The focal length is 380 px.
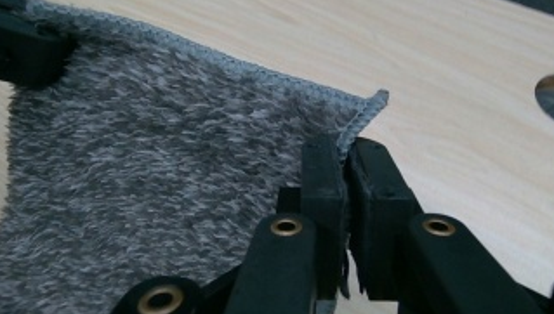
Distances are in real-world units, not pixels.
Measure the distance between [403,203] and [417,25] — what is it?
260 millimetres

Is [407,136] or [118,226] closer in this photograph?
[118,226]

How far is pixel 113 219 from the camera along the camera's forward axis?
0.506 ft

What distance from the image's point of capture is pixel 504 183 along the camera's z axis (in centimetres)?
21.4

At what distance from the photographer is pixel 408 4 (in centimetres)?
30.2

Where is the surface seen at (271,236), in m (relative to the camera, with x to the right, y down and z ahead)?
(-0.001, 0.014, 0.067)

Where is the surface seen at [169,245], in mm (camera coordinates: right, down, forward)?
(-40, 33, 146)

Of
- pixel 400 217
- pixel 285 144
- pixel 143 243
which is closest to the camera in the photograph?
pixel 400 217

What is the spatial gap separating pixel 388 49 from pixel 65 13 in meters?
0.22

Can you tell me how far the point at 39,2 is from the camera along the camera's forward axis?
129 mm

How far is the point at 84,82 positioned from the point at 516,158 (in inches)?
9.16

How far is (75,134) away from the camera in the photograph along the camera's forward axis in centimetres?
13.3

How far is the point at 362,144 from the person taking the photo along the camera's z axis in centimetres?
9.3

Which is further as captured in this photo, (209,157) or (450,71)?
(450,71)

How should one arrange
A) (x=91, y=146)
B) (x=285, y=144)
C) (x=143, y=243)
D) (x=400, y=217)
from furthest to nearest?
1. (x=143, y=243)
2. (x=91, y=146)
3. (x=285, y=144)
4. (x=400, y=217)

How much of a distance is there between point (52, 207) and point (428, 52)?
0.25 m

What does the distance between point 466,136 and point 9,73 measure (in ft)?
0.76

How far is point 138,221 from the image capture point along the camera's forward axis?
151 millimetres

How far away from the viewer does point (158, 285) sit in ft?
0.20

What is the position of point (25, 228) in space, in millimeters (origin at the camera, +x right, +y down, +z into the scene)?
(-104, 29, 166)

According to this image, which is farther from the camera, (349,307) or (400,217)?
(349,307)

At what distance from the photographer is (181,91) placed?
0.11 metres

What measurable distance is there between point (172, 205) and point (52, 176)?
0.152 feet
